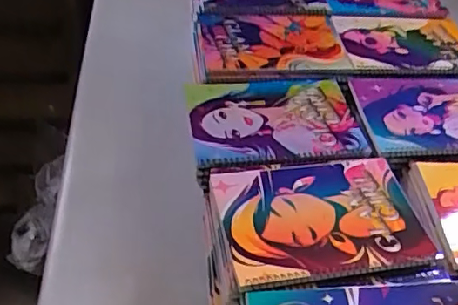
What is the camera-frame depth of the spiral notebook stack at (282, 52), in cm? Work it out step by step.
Edges: (195, 50), (342, 44)
Real size across the view ≈ 21.1 cm
Size in the image = √((342 - 195)² + (50 - 44)²) = 147 px
Focal length ≈ 560 px
Depth = focal length · real size / size in the image = 560 · 21.1 / 147 = 80.4 cm
